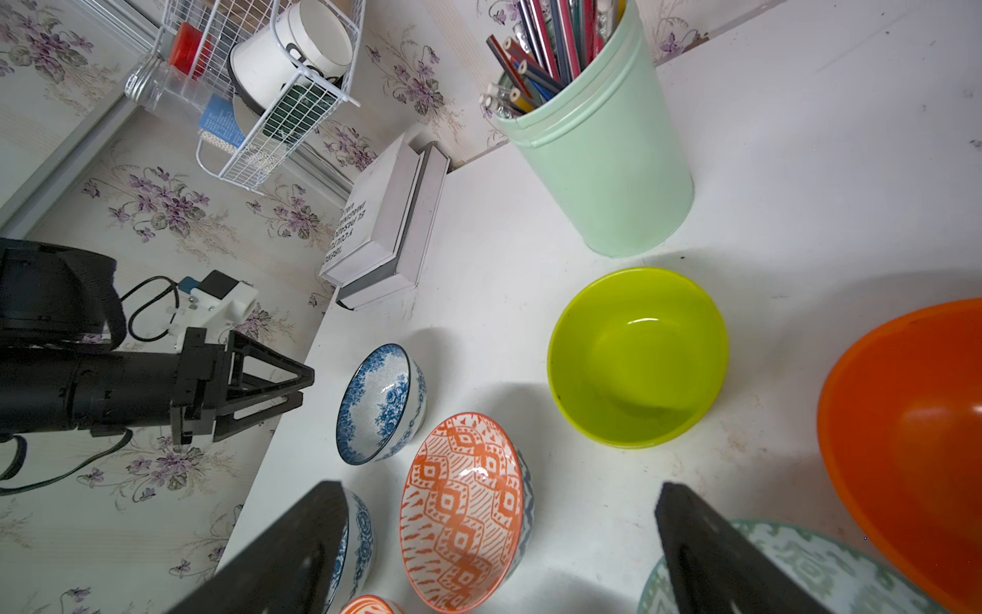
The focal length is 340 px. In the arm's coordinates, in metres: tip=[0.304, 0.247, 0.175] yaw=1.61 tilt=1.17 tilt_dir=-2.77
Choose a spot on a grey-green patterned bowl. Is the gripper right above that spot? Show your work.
Grey-green patterned bowl: at (840, 576)
Going straight down, the gripper lands at: (667, 532)
Gap right in the image: about 0.071 m
Gap up in the image: about -0.018 m
Image right, in the arm's axes = (cos(yaw), sin(yaw)) = (cos(1.61), sin(1.61)) = (-0.039, 0.999)
Image up, in the arm's axes = (-sin(yaw), cos(yaw)) = (-0.999, -0.039)
Move = gap right * image right + gap up * image up = 0.071 * (-0.039, 0.999) + (-0.018) * (-0.999, -0.039) = (0.015, 0.072) m
Goal = tip + move = (0.304, 0.247) + (0.015, 0.072) = (0.319, 0.319) m
Length of the move = sqrt(0.015^2 + 0.072^2) = 0.074 m
Lined up (within 0.02 m)? 0.074 >= 0.02, so no
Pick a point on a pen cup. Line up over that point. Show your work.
Pen cup: at (598, 144)
Going straight down, the gripper lands at: (667, 532)
Gap right in the image: about 0.039 m (measured in the arm's xy plane; from this camera angle, the point appears left of the landing spot)
Gap up in the image: about 0.195 m
Image right, in the arm's axes = (cos(yaw), sin(yaw)) = (cos(1.61), sin(1.61)) = (-0.039, 0.999)
Image up, in the arm's axes = (-sin(yaw), cos(yaw)) = (-0.999, -0.039)
Move = gap right * image right + gap up * image up = 0.039 * (-0.039, 0.999) + 0.195 * (-0.999, -0.039) = (-0.196, 0.031) m
Goal = tip + move = (0.304, 0.247) + (-0.196, 0.031) = (0.108, 0.278) m
Length of the move = sqrt((-0.196)^2 + 0.031^2) = 0.198 m
Lined up already (within 0.02 m)? 0.198 >= 0.02, so no
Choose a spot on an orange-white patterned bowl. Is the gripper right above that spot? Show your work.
Orange-white patterned bowl: at (465, 519)
Going straight down, the gripper lands at: (667, 532)
Gap right in the image: about -0.150 m
Gap up in the image: about 0.011 m
Image right, in the arm's axes = (cos(yaw), sin(yaw)) = (cos(1.61), sin(1.61)) = (-0.039, 0.999)
Image up, in the arm's axes = (-sin(yaw), cos(yaw)) = (-0.999, -0.039)
Move = gap right * image right + gap up * image up = -0.150 * (-0.039, 0.999) + 0.011 * (-0.999, -0.039) = (-0.005, -0.150) m
Goal = tip + move = (0.304, 0.247) + (-0.005, -0.150) = (0.299, 0.097) m
Length of the move = sqrt((-0.005)^2 + (-0.150)^2) = 0.150 m
Lined up (within 0.02 m)? 0.150 >= 0.02, so no
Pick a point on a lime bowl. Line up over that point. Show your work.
Lime bowl: at (639, 348)
Going straight down, the gripper lands at: (667, 532)
Gap right in the image: about 0.011 m (measured in the arm's xy plane; from this camera angle, the point appears left of the landing spot)
Gap up in the image: about 0.107 m
Image right, in the arm's axes = (cos(yaw), sin(yaw)) = (cos(1.61), sin(1.61)) = (-0.039, 0.999)
Image up, in the arm's axes = (-sin(yaw), cos(yaw)) = (-0.999, -0.039)
Move = gap right * image right + gap up * image up = 0.011 * (-0.039, 0.999) + 0.107 * (-0.999, -0.039) = (-0.107, 0.007) m
Goal = tip + move = (0.304, 0.247) + (-0.107, 0.007) = (0.197, 0.254) m
Length of the move = sqrt((-0.107)^2 + 0.007^2) = 0.107 m
Lined up already (within 0.02 m)? 0.107 >= 0.02, so no
